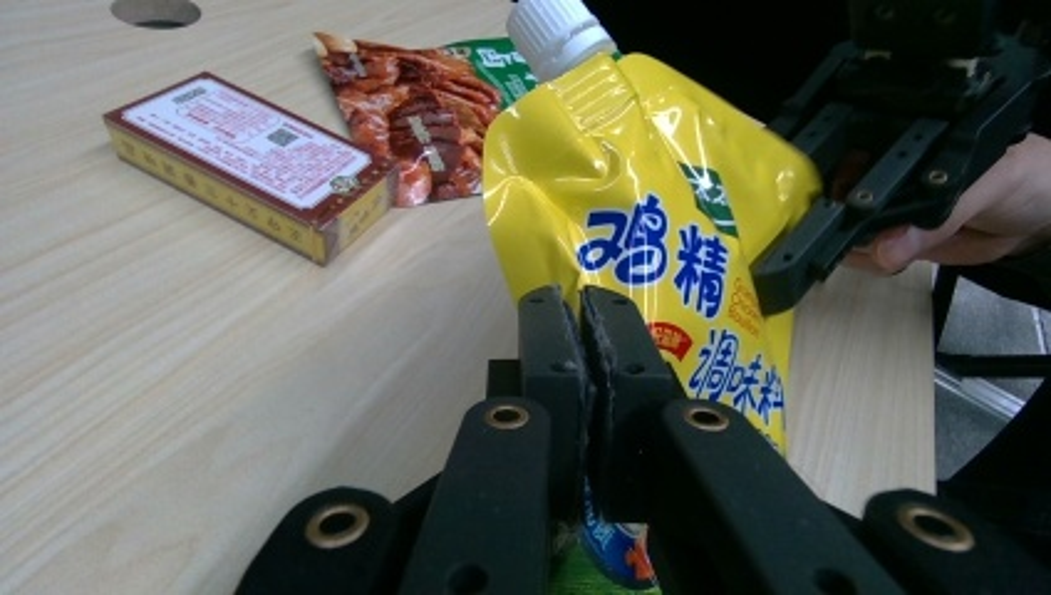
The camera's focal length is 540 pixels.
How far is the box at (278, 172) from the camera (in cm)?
25.5
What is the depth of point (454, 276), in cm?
25.7
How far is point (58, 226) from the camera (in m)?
0.225
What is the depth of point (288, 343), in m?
0.214
